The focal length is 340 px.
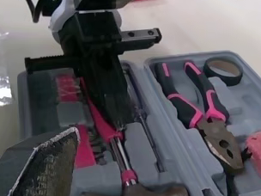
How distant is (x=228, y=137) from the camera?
28.5 centimetres

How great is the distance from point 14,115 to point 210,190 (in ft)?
0.622

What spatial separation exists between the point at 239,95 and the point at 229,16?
8.55 inches

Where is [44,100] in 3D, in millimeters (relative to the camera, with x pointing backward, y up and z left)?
(-320, -2, 80)

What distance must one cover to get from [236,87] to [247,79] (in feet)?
0.058

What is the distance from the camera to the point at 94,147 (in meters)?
0.277

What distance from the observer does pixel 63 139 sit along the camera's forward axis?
9.2 cm

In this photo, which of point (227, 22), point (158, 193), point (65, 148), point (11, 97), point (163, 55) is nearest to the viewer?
point (65, 148)

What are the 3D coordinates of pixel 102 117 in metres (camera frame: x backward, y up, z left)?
(-0.293, -0.017, 0.024)

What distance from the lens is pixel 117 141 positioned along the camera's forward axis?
0.277 metres

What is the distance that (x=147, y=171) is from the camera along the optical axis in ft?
0.845

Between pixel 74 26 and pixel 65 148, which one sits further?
pixel 74 26

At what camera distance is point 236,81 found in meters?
0.352

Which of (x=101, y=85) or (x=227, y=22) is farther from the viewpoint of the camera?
(x=227, y=22)

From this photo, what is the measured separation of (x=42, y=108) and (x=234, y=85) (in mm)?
198

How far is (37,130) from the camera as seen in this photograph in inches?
11.37

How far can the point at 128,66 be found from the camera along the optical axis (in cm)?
35.3

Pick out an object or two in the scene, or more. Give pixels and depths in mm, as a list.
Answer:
- pliers [220, 140]: 281 mm
- tape roll [221, 68]: 369 mm
